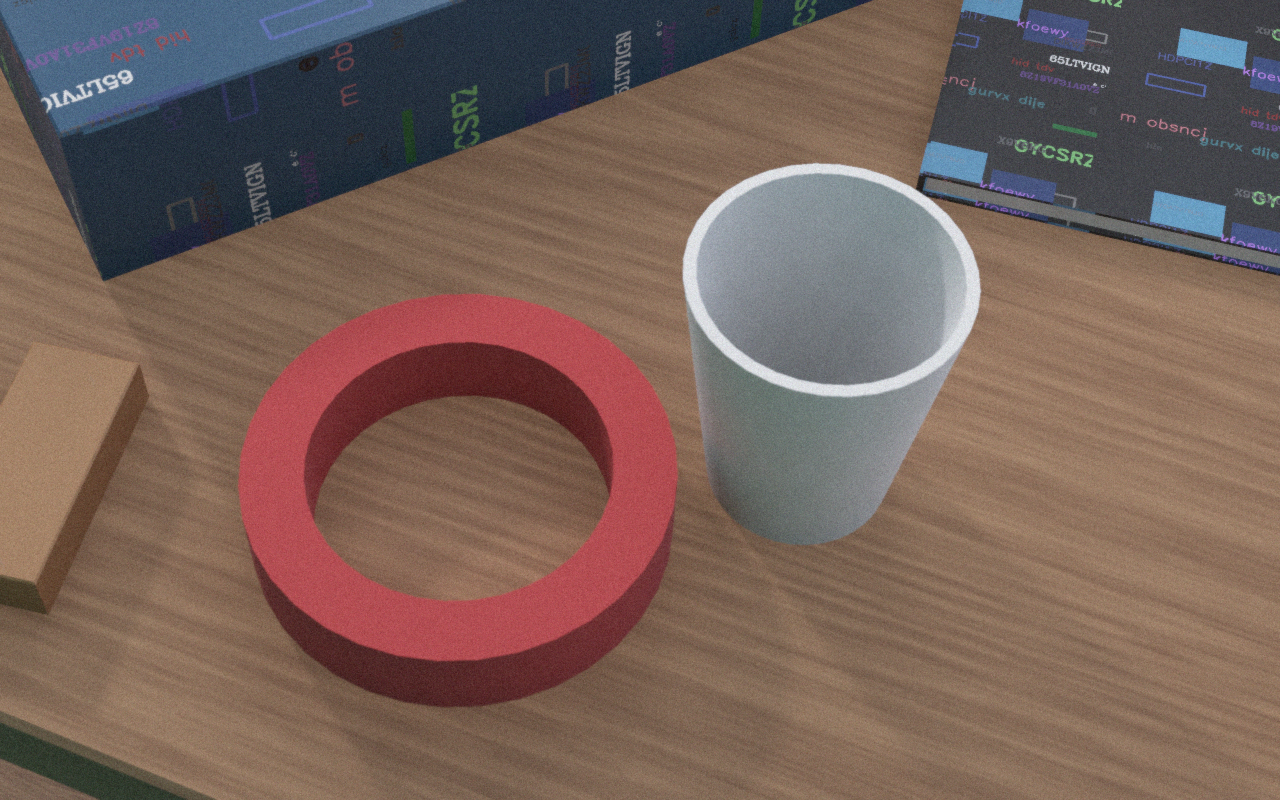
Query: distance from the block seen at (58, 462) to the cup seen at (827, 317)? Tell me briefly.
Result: About 19.7 centimetres apart.
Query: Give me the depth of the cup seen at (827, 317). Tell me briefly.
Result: Somewhere near 50.1 centimetres.
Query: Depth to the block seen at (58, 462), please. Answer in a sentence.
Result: I'd estimate 48.9 centimetres.
